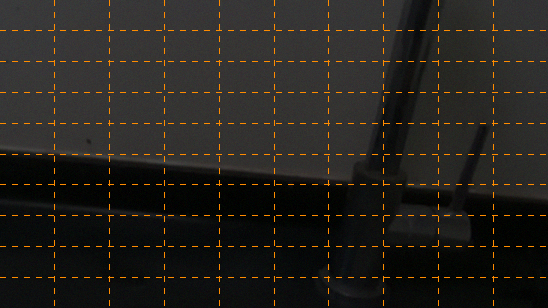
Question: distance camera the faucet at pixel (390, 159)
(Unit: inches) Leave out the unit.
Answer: 15.9

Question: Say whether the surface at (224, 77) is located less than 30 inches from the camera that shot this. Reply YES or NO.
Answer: YES.

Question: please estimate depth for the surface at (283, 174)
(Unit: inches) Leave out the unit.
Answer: 19.8

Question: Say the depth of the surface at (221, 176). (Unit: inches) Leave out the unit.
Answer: 19.2

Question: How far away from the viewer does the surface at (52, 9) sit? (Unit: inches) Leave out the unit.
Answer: 17.4

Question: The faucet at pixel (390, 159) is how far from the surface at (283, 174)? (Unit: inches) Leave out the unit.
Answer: 4.8

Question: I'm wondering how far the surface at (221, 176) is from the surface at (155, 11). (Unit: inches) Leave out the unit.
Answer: 5.7

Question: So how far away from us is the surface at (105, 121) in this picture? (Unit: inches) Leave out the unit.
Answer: 18.8

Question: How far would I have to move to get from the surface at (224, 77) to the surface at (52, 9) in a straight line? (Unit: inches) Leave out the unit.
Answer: 5.9

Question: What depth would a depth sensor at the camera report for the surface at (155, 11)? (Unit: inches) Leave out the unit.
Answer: 17.8

